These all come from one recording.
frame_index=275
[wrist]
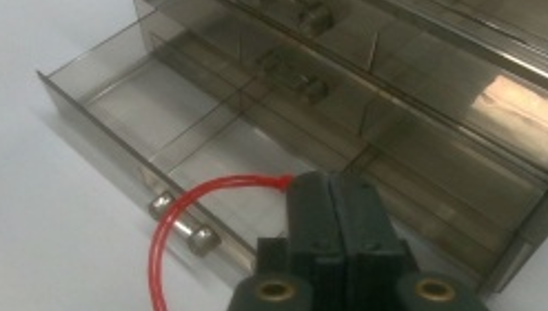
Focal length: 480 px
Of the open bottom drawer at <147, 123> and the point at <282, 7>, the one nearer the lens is the point at <282, 7>.
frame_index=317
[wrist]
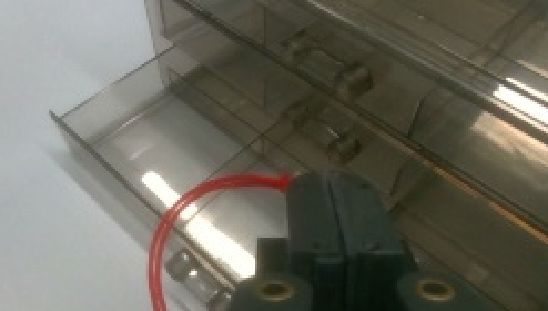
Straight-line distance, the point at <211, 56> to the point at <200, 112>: 4.3 centimetres.
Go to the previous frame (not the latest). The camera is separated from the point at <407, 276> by 7.4 centimetres.
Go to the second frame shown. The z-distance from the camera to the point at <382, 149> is 18.4 centimetres.
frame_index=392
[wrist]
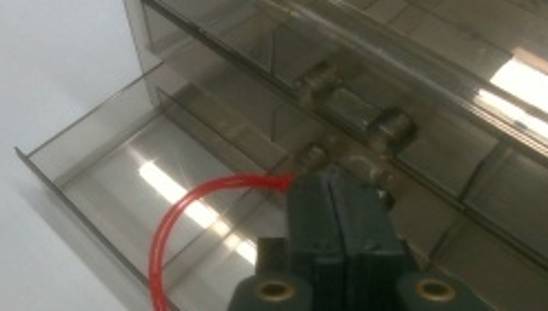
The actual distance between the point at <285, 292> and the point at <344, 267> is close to 1.2 centimetres.
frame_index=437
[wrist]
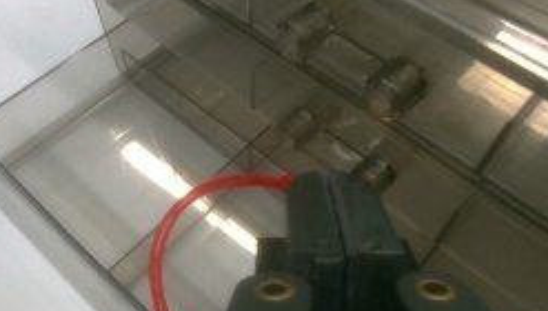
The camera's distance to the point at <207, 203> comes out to 18.2 centimetres.
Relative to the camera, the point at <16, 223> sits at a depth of 17.7 centimetres.
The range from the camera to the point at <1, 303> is 16.1 centimetres.
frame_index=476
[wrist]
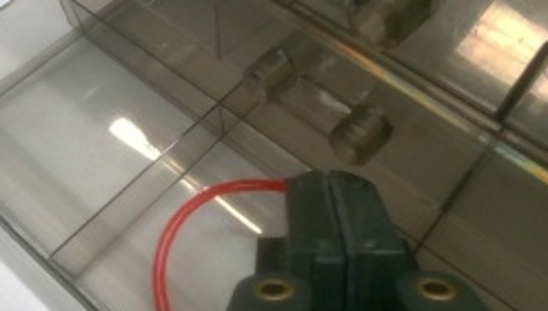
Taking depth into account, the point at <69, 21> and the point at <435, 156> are 14.1 centimetres apart.
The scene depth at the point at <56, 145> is 16.2 centimetres.
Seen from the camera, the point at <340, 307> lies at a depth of 7.9 centimetres.
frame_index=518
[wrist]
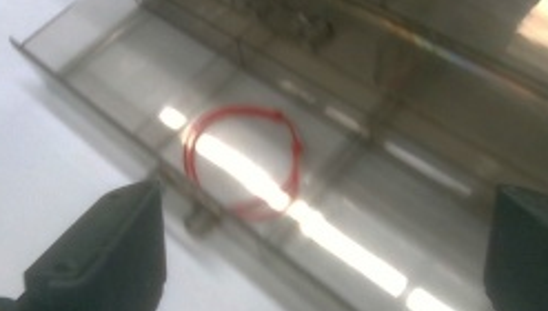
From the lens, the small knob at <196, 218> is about 17.6 centimetres away.
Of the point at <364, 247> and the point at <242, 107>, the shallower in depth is the point at <364, 247>.
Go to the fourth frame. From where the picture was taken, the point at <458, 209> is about 12.2 centimetres away.
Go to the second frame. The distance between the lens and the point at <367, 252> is 7.9 centimetres.
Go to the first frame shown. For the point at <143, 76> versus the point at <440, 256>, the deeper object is the point at <143, 76>.
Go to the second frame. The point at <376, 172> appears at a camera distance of 19.4 centimetres.
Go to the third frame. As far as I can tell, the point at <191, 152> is 22.9 centimetres from the camera.
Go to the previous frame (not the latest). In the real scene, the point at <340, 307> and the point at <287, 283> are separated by 1.2 centimetres, point to point.
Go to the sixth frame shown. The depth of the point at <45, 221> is 20.2 centimetres.
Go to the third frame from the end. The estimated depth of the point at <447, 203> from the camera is 12.4 centimetres.
